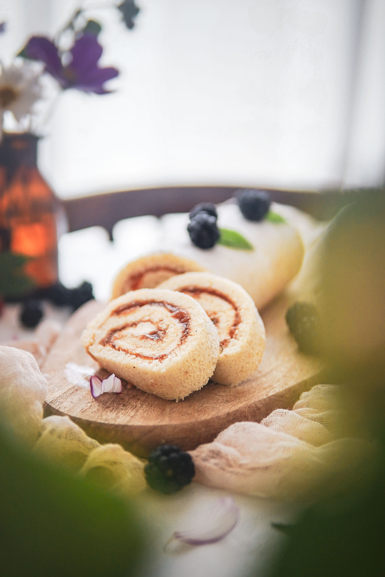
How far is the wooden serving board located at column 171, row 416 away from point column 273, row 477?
67mm

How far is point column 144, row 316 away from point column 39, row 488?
220mm

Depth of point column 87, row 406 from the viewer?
378mm

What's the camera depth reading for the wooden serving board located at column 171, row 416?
370mm

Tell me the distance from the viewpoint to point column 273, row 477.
329mm

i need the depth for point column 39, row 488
198mm

